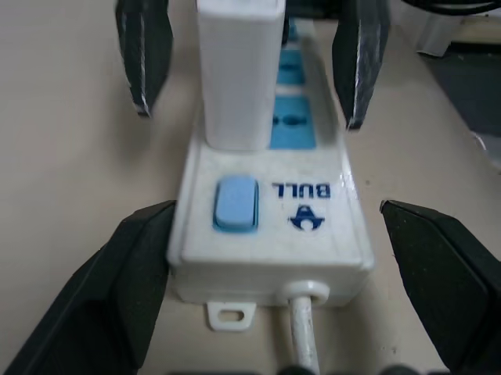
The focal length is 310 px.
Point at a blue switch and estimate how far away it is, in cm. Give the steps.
Location: (236, 201)
Edge pixels: (215, 203), (258, 204)
Apparent size = √((258 - 215)² + (204 - 203)²) = 43 px
Physical size ≈ 1.2 cm
Distance from the camera = focal length × physical size / apparent size = 310 × 1.2 / 43 = 8.7 cm
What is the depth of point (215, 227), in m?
0.086
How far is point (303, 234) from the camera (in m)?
0.086
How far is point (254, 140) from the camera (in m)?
0.103
